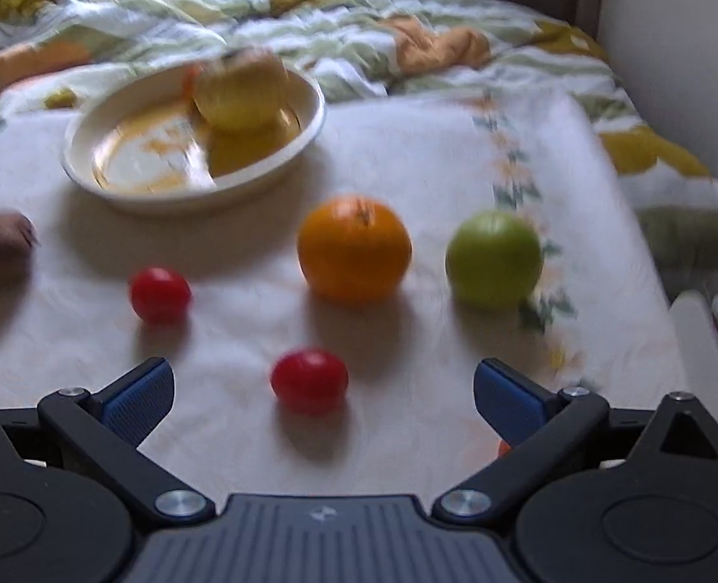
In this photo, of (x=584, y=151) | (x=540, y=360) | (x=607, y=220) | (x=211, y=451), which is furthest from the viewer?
(x=584, y=151)

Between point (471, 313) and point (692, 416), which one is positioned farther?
point (471, 313)

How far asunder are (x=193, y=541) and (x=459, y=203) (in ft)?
0.939

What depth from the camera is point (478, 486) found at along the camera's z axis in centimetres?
6.5

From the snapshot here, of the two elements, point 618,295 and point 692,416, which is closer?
point 692,416

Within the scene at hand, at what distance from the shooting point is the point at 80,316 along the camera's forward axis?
0.240m

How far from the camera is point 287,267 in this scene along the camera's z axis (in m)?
0.270

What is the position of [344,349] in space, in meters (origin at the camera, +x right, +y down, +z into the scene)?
(-0.007, 0.029, 0.239)

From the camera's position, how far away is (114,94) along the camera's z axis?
34.0 centimetres

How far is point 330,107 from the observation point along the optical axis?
0.389 meters

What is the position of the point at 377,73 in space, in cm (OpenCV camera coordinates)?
(3.5, -35.5, 73.9)

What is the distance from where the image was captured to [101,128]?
331mm

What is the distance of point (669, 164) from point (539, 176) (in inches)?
11.68

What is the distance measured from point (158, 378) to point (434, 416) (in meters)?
0.140

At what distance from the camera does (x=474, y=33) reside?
2.747ft

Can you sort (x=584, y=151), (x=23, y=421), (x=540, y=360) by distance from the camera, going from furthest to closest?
(x=584, y=151) → (x=540, y=360) → (x=23, y=421)

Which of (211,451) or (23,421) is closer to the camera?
(23,421)

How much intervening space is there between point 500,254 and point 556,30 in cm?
100.7

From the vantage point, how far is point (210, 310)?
0.818 feet

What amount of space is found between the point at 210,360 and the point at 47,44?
920mm

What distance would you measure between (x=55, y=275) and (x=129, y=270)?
0.052 metres

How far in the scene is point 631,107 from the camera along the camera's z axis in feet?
2.434

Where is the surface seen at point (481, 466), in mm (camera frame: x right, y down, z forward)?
(55, 78, 202)
